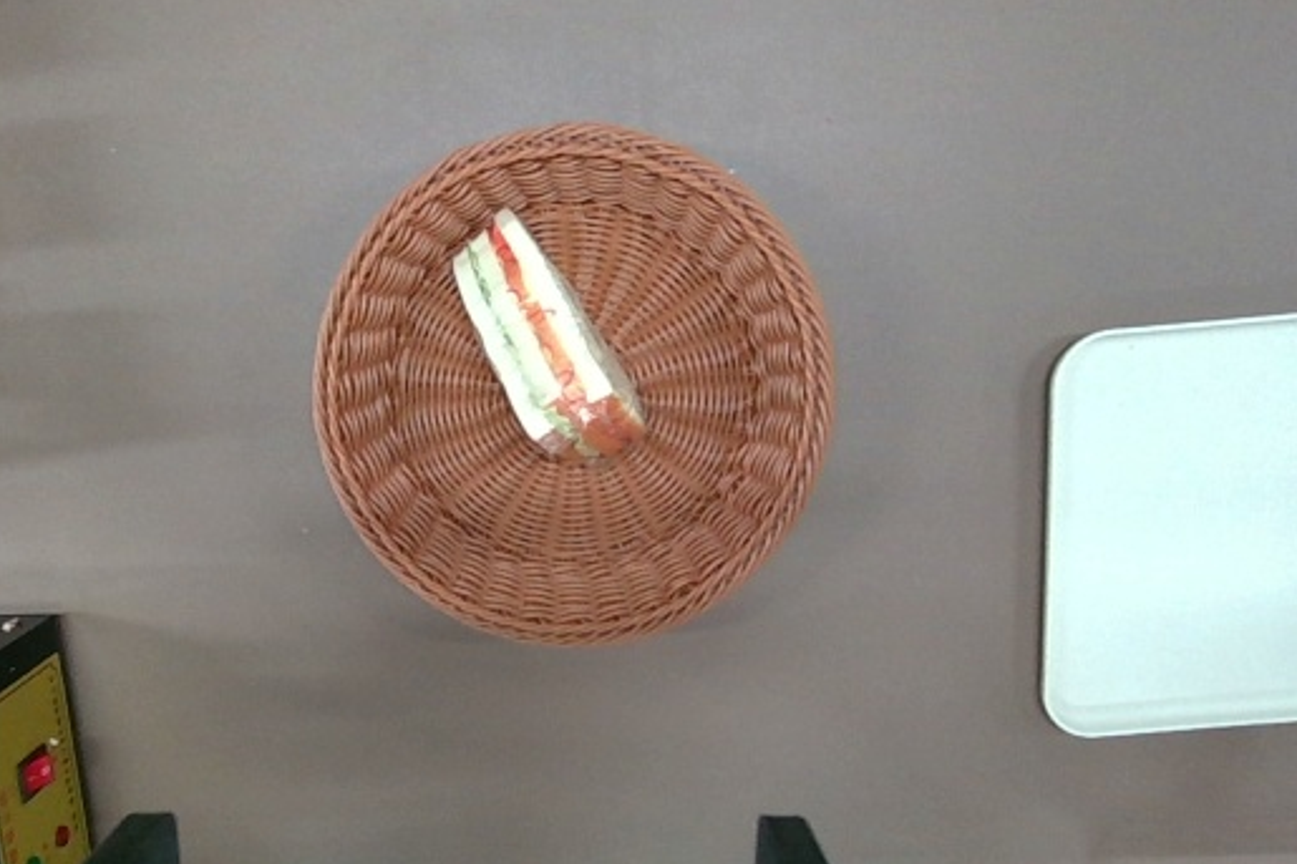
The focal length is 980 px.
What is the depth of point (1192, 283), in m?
0.584
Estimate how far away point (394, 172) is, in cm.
58.0
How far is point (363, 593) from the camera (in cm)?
64.0
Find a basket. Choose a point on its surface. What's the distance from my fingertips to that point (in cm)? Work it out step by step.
Where the fingertips would meet: pixel (475, 829), depth ≈ 16.3 cm
Basket: pixel (391, 452), depth ≈ 59.7 cm
Ahead = object depth - fingertip depth = 59.7 - 16.3 = 43.4 cm
Right of the fingertips ≈ -8.4 cm
Down from the fingertips ≈ -9.2 cm
Total distance = sqrt(ahead^2 + right^2 + down^2) = sqrt(43.4^2 + (-8.4)^2 + (-9.2)^2) = 45.2 cm
